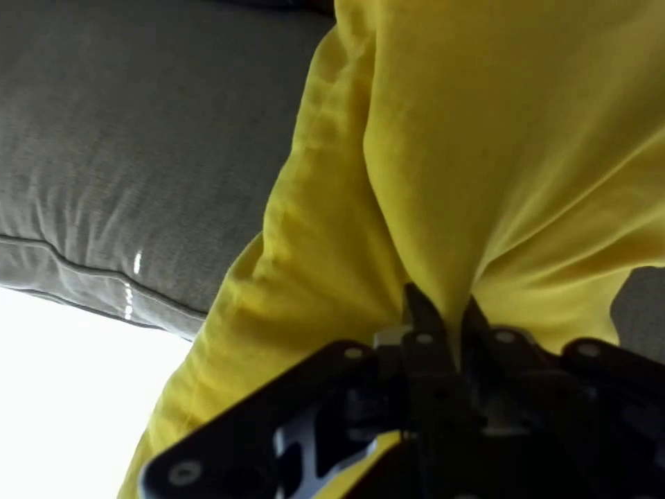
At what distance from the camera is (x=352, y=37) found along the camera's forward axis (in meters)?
0.202

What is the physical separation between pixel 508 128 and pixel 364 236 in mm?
65

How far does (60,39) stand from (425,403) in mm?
680

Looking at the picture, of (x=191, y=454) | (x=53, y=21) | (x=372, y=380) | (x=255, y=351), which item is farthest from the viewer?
(x=53, y=21)

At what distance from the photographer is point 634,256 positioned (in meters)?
0.185

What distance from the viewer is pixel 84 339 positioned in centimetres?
78.1

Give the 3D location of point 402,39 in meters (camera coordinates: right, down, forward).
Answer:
(0.026, -0.078, 0.189)

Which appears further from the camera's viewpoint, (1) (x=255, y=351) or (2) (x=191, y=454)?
(1) (x=255, y=351)

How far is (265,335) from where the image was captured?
17.9 cm

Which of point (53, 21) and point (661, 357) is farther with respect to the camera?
point (53, 21)

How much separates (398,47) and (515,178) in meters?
0.065

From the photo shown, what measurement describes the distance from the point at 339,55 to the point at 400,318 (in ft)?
0.353

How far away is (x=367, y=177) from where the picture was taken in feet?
0.616

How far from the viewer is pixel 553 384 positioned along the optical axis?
0.326 feet

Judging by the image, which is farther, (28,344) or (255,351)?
(28,344)

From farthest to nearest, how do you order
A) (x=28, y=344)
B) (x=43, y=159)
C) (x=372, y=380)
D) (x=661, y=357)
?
1. (x=28, y=344)
2. (x=43, y=159)
3. (x=661, y=357)
4. (x=372, y=380)

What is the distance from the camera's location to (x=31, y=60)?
1.990 feet

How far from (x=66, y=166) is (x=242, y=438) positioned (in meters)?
0.572

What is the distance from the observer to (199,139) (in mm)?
580

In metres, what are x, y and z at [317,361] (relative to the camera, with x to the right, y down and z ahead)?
(-0.003, 0.026, 0.117)

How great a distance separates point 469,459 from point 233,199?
517 mm

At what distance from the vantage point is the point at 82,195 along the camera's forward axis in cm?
57.3

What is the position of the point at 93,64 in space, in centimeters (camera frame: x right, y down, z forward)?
(-27.7, -21.5, 60.3)
